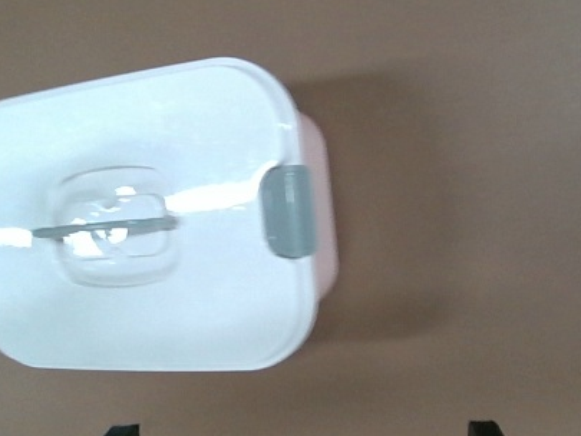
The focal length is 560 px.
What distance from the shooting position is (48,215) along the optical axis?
0.494 meters

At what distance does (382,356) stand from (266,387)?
5.25 inches

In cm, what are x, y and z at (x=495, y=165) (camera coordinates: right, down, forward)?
(18.4, -4.7, 48.4)

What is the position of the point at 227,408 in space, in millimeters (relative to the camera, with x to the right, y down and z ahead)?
(-68, 207, 605)

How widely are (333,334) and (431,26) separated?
12.17 inches

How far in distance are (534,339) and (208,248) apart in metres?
0.297

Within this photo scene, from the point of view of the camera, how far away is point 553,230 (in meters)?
0.468

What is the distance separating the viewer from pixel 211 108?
42.1 centimetres

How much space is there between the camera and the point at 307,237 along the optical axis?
0.402 meters

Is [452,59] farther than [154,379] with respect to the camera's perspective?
No

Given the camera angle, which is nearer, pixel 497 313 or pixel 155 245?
pixel 155 245

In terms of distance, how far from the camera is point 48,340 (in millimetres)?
505

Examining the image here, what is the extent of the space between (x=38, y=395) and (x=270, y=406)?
0.319m

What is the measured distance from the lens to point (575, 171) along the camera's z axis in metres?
0.458

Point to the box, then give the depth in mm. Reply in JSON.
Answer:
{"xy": [137, 223], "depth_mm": 453}

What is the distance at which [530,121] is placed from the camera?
18.51 inches

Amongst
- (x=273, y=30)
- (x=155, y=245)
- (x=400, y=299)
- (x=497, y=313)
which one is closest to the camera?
(x=155, y=245)

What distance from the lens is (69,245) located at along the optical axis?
487 millimetres
